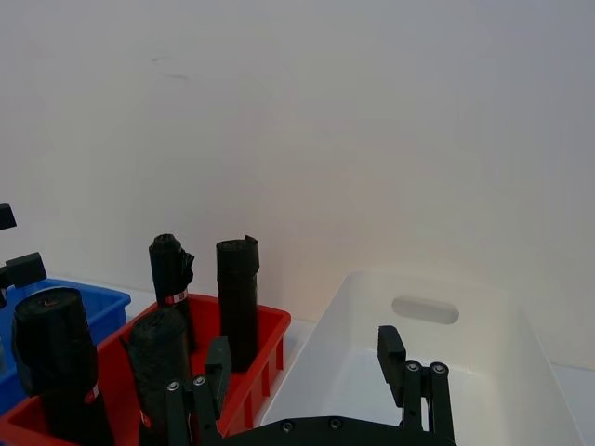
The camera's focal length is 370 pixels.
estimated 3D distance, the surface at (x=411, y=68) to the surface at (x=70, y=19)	49 cm.
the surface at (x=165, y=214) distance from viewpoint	58 cm.
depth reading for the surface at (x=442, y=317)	45 cm.
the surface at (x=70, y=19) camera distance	53 cm.
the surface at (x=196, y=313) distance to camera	48 cm.
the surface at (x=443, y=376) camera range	14 cm.
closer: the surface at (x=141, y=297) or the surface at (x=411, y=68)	The surface at (x=411, y=68).
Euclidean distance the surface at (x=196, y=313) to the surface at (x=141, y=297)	19 cm.
